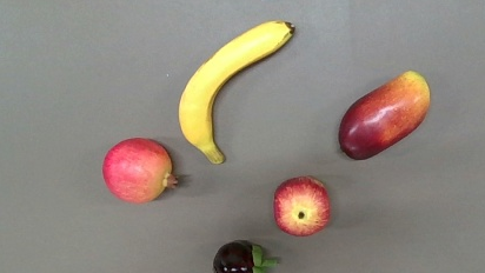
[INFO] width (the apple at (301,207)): 6.5 cm
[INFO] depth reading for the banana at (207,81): 52.1 cm
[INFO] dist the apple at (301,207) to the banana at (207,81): 17.9 cm
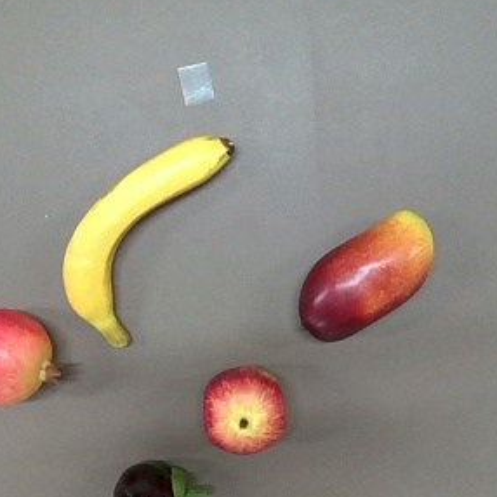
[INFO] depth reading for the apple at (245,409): 52.0 cm
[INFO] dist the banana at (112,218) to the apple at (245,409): 18.0 cm
